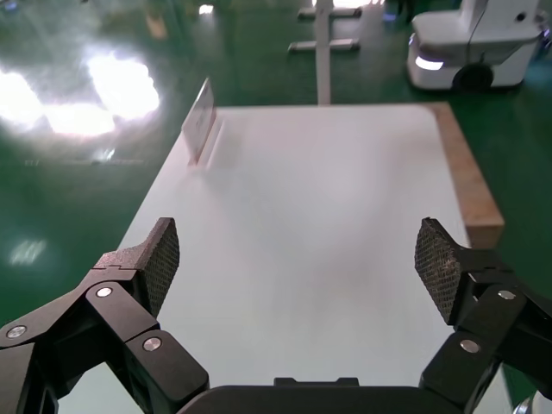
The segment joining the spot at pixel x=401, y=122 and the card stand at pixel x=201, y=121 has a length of 16.0 inches.
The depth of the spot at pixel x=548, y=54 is 76.8 inches.
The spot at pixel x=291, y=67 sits 88.7 inches from the camera.
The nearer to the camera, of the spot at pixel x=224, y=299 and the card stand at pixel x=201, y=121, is the spot at pixel x=224, y=299.
